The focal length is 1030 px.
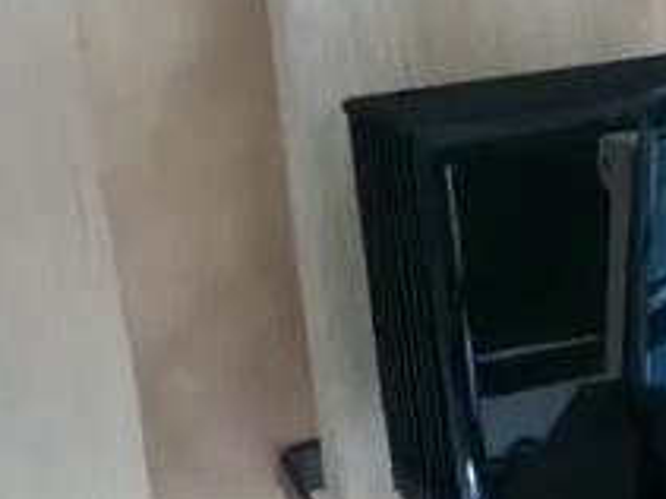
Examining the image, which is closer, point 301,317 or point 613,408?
point 613,408

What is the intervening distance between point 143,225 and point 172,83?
2.8 centimetres

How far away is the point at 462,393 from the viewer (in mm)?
148

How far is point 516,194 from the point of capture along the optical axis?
14.3 centimetres

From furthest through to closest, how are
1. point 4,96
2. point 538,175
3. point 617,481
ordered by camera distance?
point 4,96 → point 538,175 → point 617,481

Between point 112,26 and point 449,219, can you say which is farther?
point 112,26

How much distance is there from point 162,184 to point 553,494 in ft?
0.487

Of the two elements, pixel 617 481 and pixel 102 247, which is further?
pixel 102 247

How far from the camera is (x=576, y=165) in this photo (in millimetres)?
143

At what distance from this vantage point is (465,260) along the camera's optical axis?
0.145 meters

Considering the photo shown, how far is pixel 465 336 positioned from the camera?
0.147m

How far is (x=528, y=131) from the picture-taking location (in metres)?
0.140

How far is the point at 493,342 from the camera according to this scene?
0.147m

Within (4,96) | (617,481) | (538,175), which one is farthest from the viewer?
(4,96)

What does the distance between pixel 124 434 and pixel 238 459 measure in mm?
25

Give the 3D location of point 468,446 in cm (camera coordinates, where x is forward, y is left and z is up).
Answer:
(14.9, -2.0, -2.9)

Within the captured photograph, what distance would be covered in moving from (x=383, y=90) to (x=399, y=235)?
2.83 inches

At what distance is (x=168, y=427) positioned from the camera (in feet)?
0.731

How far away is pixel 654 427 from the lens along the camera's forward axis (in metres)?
0.088

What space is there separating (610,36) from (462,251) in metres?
0.107

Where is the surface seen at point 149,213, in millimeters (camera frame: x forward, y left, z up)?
(213, 35, 7)

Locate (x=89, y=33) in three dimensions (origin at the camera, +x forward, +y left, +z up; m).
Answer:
(0.203, 0.044, 0.040)

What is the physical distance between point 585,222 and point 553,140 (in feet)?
0.042
